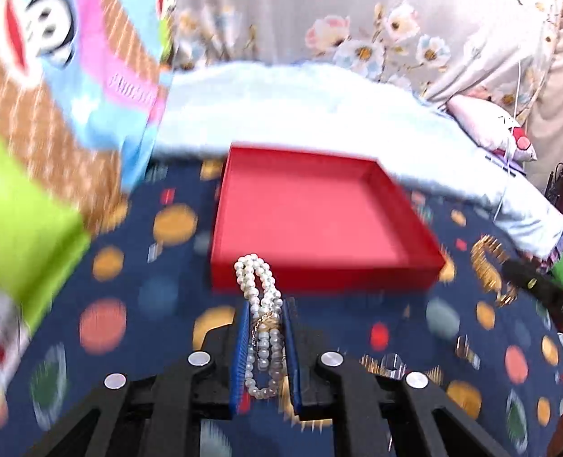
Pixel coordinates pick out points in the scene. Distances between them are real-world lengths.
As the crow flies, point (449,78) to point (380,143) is 85.1 centimetres.
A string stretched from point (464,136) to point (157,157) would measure 108.6 centimetres.
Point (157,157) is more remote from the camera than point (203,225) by 9.2 centimetres.
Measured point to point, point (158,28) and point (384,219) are 75.6 centimetres apart.
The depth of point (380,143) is 55.3 centimetres.
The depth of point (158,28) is 57.1 centimetres.
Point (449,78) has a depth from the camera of 95.7 centimetres.
